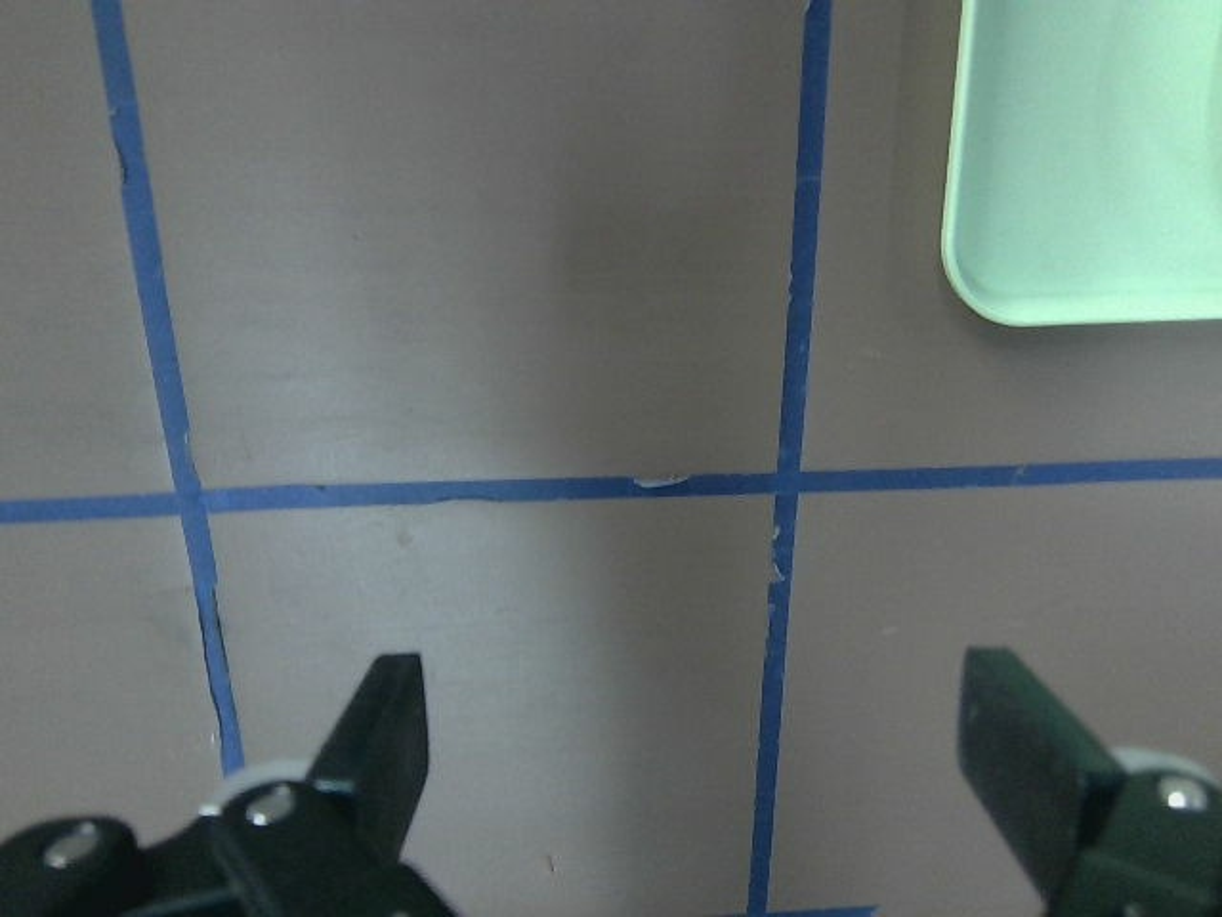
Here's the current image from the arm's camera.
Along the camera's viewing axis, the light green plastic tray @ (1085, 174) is 343 mm out.
